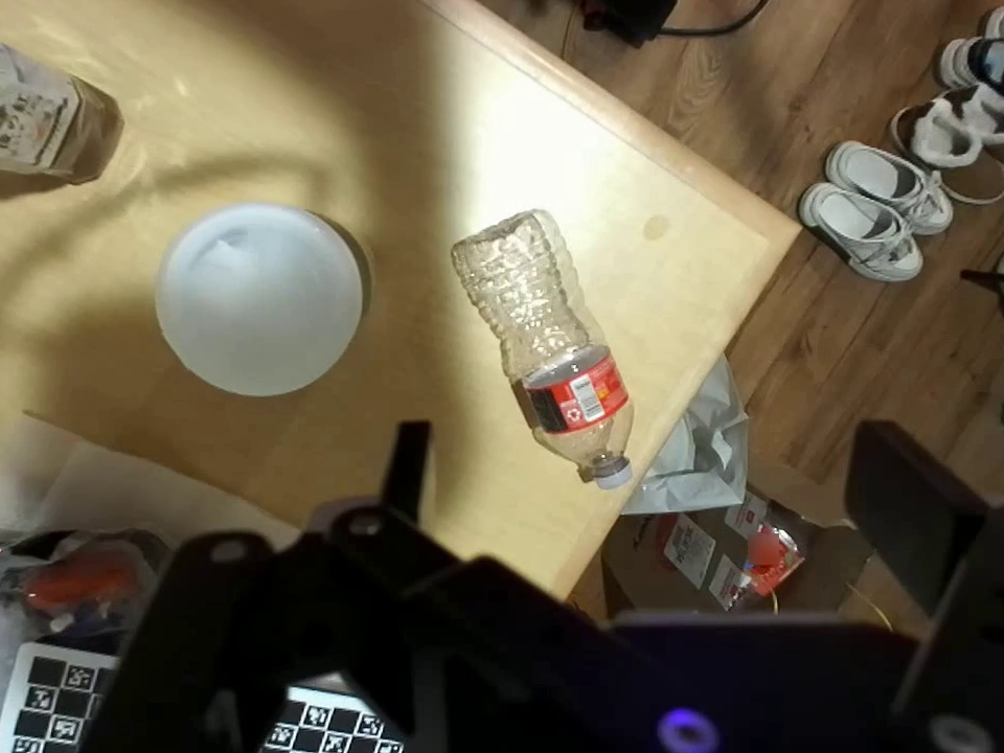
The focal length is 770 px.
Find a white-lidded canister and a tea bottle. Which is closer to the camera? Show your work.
White-lidded canister: pixel (258, 299), depth ≈ 32.6 cm
Tea bottle: pixel (27, 115), depth ≈ 37.4 cm
Depths: 32.6 < 37.4
Closer: white-lidded canister
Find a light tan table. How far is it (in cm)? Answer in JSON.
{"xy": [688, 235], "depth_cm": 56.5}
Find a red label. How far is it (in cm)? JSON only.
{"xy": [576, 391], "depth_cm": 52.1}
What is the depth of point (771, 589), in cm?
117.8
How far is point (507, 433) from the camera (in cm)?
57.7
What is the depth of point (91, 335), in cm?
52.5
